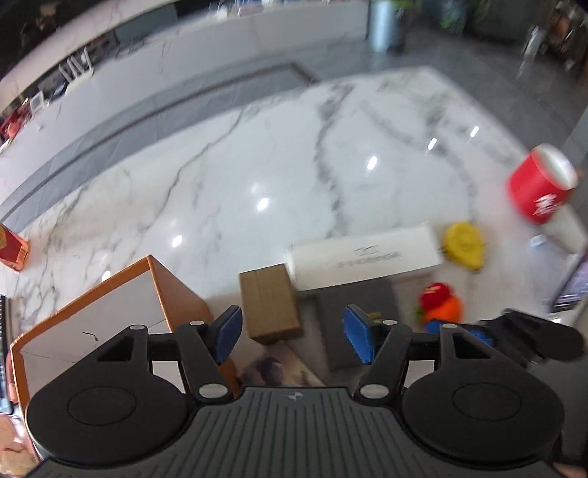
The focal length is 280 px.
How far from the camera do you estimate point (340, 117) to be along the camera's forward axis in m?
0.40

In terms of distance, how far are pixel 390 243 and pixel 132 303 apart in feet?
0.82

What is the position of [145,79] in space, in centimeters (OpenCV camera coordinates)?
(-80.7, -89.7, 111.6)

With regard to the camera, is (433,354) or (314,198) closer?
(433,354)

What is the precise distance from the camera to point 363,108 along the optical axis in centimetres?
41.1

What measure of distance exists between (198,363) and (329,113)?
0.43 meters

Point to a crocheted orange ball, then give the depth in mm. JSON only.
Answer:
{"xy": [441, 307], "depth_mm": 222}

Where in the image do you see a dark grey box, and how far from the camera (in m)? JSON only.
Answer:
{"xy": [337, 306], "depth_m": 0.236}

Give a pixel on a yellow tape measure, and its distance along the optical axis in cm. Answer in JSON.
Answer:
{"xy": [465, 246], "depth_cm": 26.5}

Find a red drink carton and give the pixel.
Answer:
(11,248)

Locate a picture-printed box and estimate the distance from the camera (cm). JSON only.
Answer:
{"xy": [279, 370], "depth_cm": 22.2}

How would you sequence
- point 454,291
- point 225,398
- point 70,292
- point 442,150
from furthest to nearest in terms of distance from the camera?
point 442,150, point 70,292, point 454,291, point 225,398

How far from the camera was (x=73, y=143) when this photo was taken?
1.15 meters

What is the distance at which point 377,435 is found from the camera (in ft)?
0.15

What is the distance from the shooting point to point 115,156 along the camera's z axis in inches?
40.30

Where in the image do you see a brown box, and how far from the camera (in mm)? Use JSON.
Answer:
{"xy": [268, 305], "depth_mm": 216}

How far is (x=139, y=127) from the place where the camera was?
3.617ft

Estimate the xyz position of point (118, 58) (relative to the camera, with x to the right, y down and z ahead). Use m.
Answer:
(-0.953, -1.010, 0.983)

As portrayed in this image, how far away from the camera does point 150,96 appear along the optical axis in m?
1.21

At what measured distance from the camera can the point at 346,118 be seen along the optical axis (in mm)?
399

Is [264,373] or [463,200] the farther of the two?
[463,200]

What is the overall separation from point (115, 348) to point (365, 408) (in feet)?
0.26

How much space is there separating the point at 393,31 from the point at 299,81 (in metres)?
0.71
